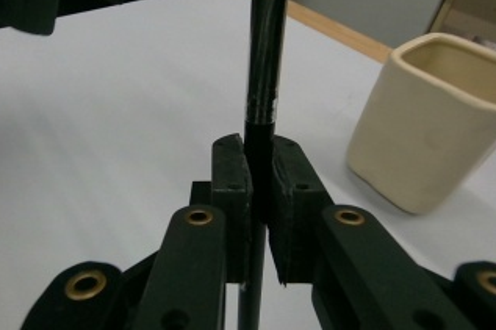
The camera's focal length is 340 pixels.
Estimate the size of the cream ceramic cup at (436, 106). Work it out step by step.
True size: about 12.7 cm
Endpoints: (369, 182), (489, 48)
Size in pixels = sqrt((489 - 369)^2 + (182 - 48)^2) = 180 px
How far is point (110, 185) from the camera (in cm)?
26.5
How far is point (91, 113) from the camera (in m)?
0.33
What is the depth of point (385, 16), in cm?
140.2
